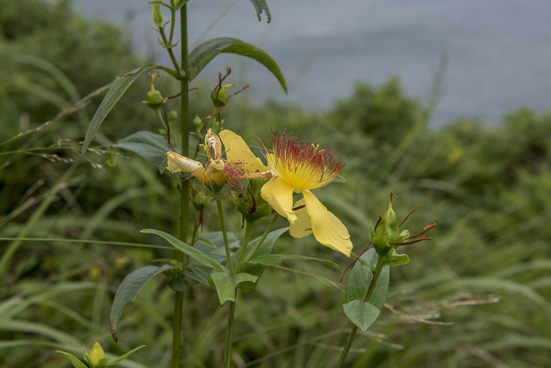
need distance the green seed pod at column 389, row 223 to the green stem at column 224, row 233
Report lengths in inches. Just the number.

2.0

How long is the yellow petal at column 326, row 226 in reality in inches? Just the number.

1.0

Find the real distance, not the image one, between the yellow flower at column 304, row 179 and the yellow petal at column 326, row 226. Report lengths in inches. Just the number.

1.0

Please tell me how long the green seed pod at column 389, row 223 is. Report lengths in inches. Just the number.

0.6

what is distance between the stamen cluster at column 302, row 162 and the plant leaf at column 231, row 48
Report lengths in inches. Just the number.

2.2

